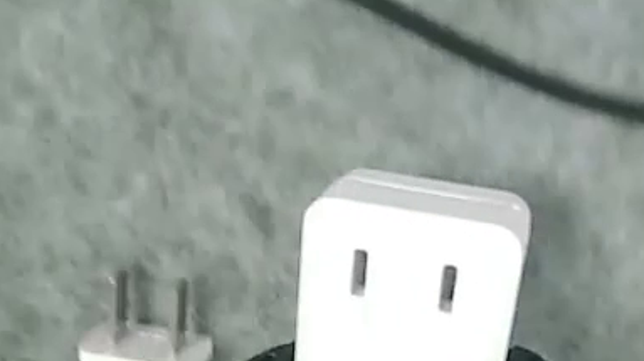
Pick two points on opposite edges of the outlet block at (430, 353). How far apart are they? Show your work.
Physical span ≈ 3.4 cm
Edge pixels: (295, 343), (507, 360)
Span in the image = √((507 - 295)² + (360 - 343)²) = 213 px
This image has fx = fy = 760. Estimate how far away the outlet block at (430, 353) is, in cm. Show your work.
Distance = focal length × physical span / span in the image = 760 × 3.4 / 213 = 12.1 cm
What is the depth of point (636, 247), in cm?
14.2
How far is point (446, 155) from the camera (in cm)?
13.7
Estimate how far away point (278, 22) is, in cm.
12.9
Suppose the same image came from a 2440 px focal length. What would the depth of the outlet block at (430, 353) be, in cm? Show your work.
Distance = focal length × physical span / span in the image = 2440 × 3.4 / 213 = 38.9 cm
